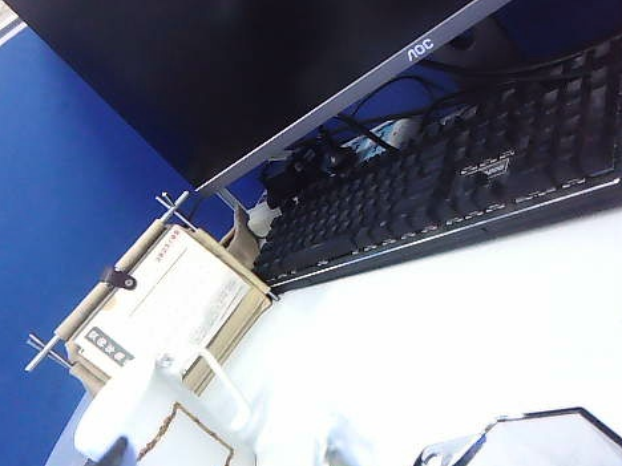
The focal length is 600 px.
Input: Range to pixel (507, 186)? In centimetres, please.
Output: 45.0 centimeters
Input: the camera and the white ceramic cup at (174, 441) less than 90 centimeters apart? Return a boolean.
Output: True
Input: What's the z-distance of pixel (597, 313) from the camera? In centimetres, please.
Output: 36.8 centimeters
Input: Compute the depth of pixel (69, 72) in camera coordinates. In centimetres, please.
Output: 87.6 centimeters
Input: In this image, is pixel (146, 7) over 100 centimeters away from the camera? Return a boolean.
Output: False
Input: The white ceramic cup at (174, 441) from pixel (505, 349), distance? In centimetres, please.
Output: 23.7 centimeters
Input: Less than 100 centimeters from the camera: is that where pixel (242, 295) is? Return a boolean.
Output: True
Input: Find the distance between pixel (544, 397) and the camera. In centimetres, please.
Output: 35.3 centimeters
